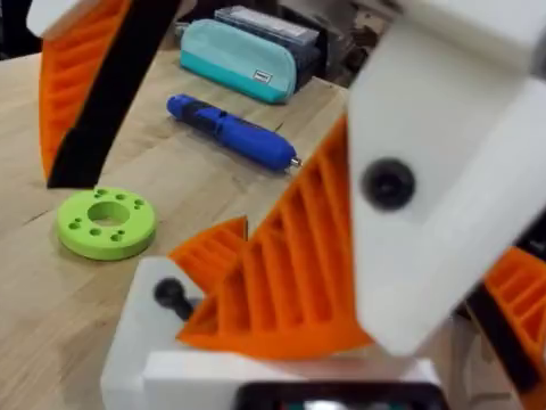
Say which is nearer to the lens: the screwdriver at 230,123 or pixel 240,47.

the screwdriver at 230,123

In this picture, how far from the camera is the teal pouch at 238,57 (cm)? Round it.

73 cm

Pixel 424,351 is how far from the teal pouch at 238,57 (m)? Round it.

0.56 m

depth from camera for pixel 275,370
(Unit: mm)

122 mm

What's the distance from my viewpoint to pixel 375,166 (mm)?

100 mm

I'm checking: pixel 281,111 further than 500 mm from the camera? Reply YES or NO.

YES

